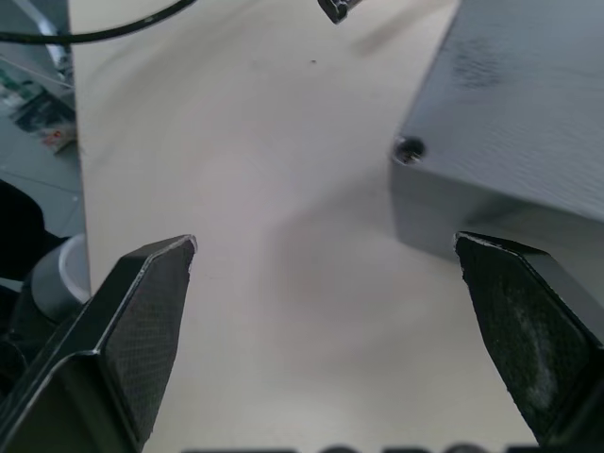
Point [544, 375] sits 6.5 centimetres from the camera.
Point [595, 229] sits 7.6 centimetres from the camera.
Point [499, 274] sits 7.9 centimetres from the camera.
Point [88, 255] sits 20.8 centimetres from the camera.
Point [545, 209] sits 7.8 centimetres from the camera.
